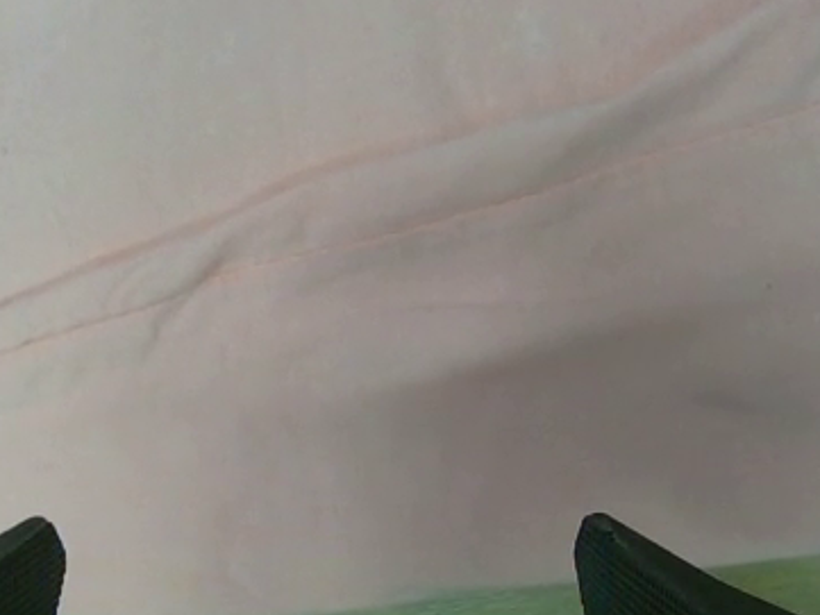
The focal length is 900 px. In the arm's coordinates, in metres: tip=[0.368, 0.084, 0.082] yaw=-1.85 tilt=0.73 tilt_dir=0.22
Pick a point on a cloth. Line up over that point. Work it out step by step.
Cloth: at (730, 300)
Spot straight below the gripper: (434, 436)
Error right in the picture ≈ 0.062 m
Error up in the picture ≈ 0.034 m
Picture right, in the arm's axes = (cos(yaw), sin(yaw)) = (cos(-1.85), sin(-1.85)) = (-0.276, -0.961)
Picture up, in the arm's axes = (-sin(yaw), cos(yaw)) = (0.961, -0.276)
Move = error right × picture right + error up × picture up = 0.062 × (-0.276, -0.961) + 0.034 × (0.961, -0.276) = (0.016, -0.069) m
New position = tip + move = (0.368, 0.084) + (0.016, -0.069) = (0.384, 0.015) m
Distance to move = √(0.016² + (-0.069)²) = 0.071 m
Lined up before moving (within 0.02 m)? 0.071 ≥ 0.02, so no
